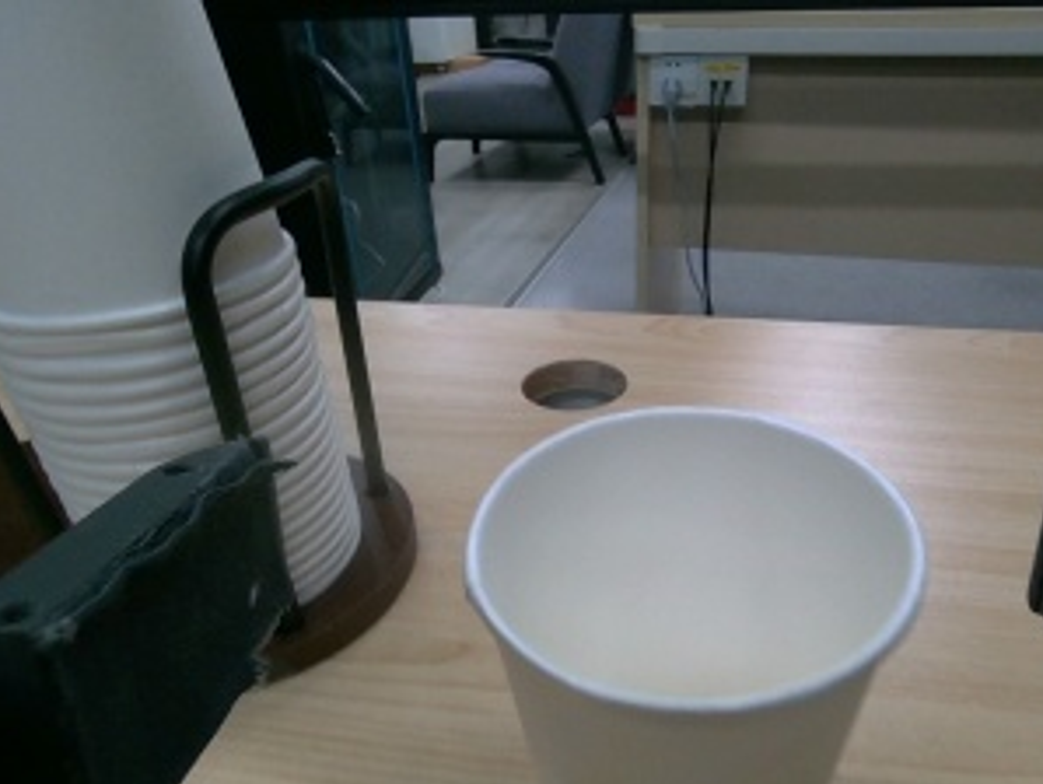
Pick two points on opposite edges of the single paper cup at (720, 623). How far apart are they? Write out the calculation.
True span ≈ 6.1 cm
Edge pixels: (488, 623), (911, 623)
Span in the image = 911 - 488 = 423 px
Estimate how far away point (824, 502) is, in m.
0.147
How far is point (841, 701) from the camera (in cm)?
11.0
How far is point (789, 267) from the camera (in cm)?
232.5
